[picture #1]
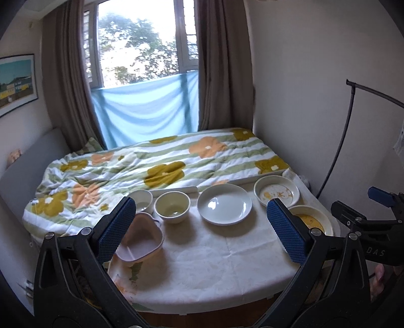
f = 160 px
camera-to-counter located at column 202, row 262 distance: 34.2 centimetres
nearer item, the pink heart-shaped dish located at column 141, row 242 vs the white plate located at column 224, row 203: The pink heart-shaped dish
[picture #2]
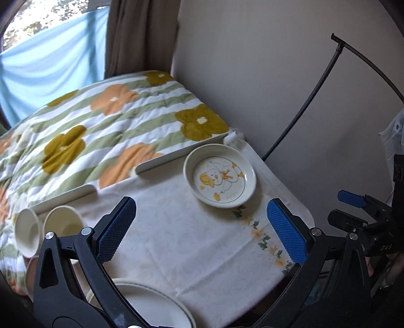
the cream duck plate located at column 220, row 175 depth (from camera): 38.6 centimetres
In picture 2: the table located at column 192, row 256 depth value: 25.0 centimetres
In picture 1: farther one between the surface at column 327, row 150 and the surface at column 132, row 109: The surface at column 132, row 109
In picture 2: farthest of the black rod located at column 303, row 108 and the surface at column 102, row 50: The surface at column 102, row 50
